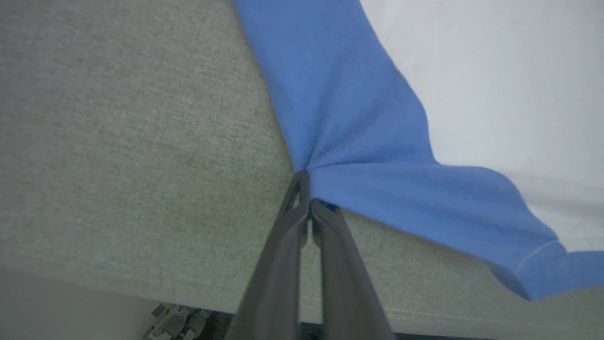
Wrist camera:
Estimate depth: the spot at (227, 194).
12.1 cm.

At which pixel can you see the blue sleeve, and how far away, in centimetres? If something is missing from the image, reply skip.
(349, 137), 12.8 cm

